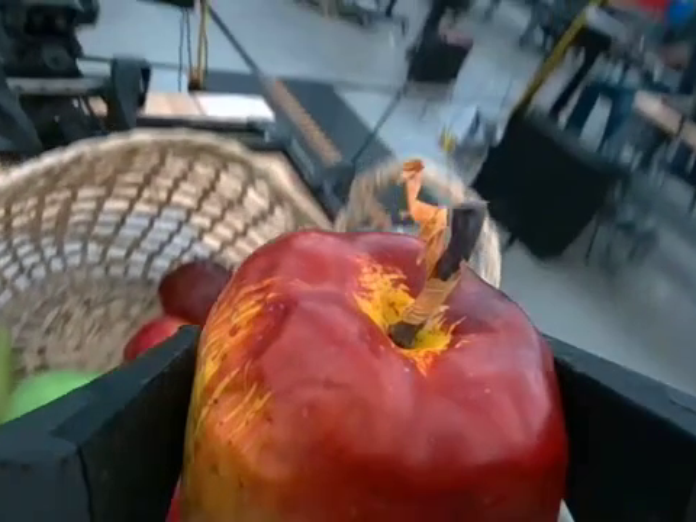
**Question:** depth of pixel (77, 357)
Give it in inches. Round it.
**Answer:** ~16 in.

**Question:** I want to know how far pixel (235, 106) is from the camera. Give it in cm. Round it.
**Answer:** ~84 cm.

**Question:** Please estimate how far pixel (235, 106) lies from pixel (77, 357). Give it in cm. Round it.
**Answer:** ~56 cm.

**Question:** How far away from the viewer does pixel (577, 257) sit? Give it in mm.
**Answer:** ~2688 mm.

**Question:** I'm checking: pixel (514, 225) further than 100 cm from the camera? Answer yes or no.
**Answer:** Yes.

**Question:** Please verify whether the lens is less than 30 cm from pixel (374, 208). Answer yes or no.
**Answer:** Yes.

